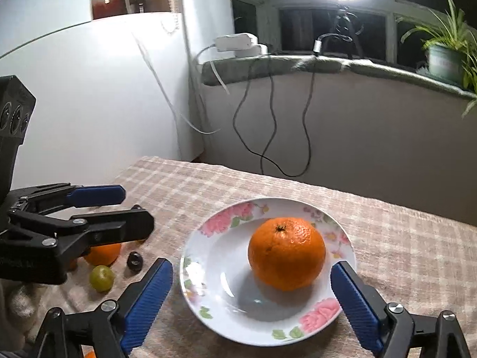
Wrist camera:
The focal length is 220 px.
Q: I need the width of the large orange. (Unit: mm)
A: 71 mm
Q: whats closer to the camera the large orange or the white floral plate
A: The large orange
